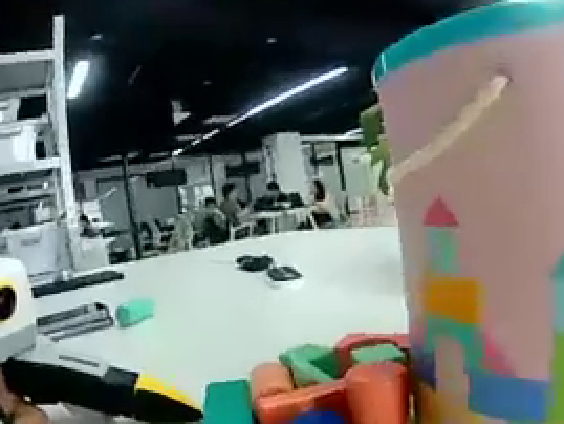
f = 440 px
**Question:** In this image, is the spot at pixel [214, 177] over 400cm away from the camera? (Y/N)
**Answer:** Y

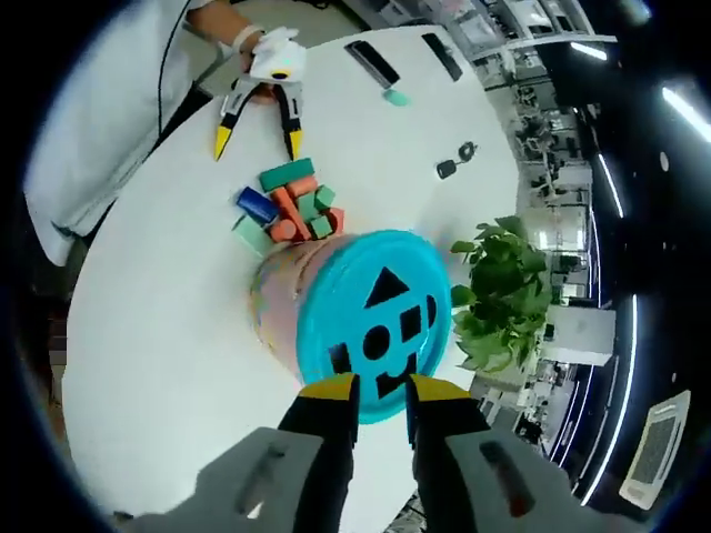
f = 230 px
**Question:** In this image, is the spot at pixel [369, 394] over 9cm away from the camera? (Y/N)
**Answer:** Y

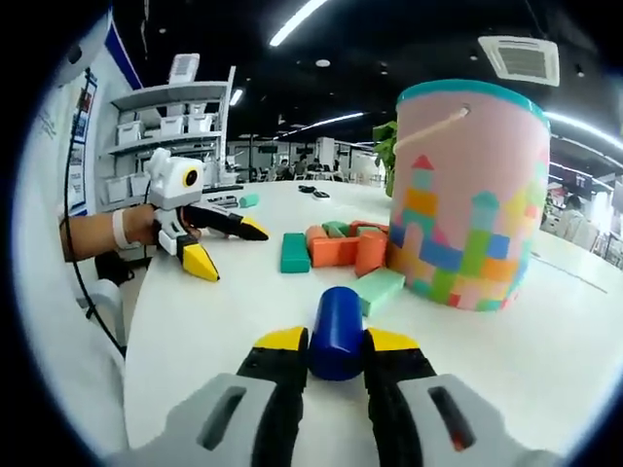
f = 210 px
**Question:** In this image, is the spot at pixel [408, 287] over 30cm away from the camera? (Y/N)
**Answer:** N

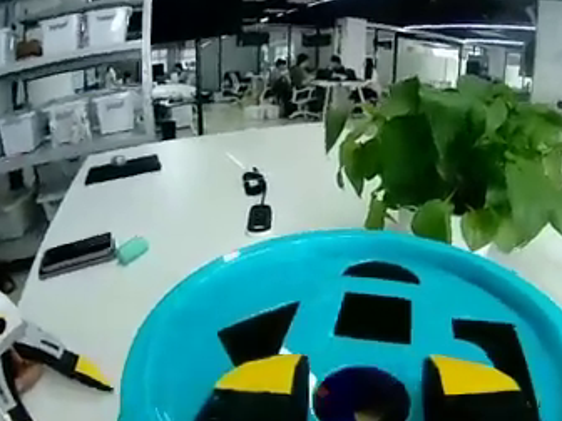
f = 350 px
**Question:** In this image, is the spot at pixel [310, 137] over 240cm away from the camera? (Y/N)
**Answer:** N

